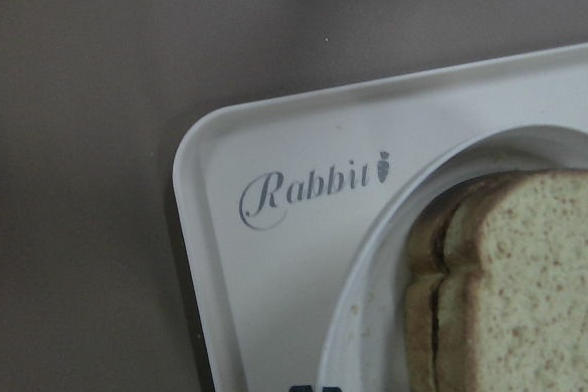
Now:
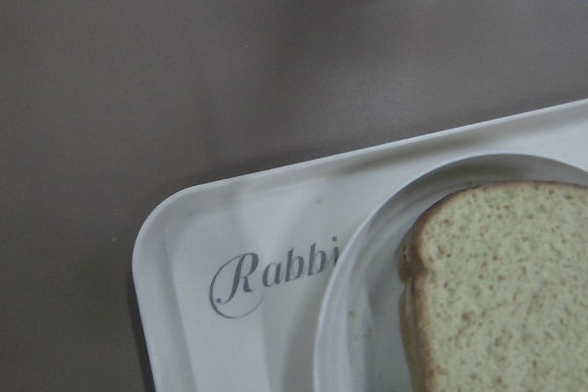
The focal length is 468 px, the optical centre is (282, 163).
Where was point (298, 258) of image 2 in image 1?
[318, 179]
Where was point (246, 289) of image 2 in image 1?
[272, 205]
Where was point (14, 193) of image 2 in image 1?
[53, 108]
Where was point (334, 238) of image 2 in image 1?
[351, 162]
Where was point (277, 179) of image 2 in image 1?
[302, 105]
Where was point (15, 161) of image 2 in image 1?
[52, 77]
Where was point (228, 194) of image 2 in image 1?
[257, 117]
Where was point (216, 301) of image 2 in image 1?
[245, 213]
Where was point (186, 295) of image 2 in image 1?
[218, 206]
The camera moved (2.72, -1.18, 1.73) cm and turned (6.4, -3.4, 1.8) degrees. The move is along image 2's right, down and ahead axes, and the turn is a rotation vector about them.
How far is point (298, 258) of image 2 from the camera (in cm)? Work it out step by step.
In image 1: (318, 179)
Lens distortion: small
Without the rotation = (318, 179) rotated by (-6.4, 3.4, -1.8) degrees = (348, 230)
Shift in x = 348 - 298 = 50 px
Pixels from centre = 348 - 282 = 66 px
Depth = (focal length · move right - pixels from centre · move ahead) / shift = (468 · 2.72 - 66 · 1.73) / 50 = (1272.96 - 114.18) / 50 = 1158.78 / 50 = 23.2 cm
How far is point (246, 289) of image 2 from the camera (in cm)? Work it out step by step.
In image 1: (272, 205)
Lens distortion: small
Without the rotation = (272, 205) rotated by (-6.4, 3.4, -1.8) degrees = (302, 258)
Shift in x = 302 - 246 = 56 px
Pixels from centre = 302 - 282 = 20 px
Depth = (focal length · move right - pixels from centre · move ahead) / shift = (468 · 2.72 - 20 · 1.73) / 56 = (1272.96 - 34.6) / 56 = 1238.36 / 56 = 22.1 cm
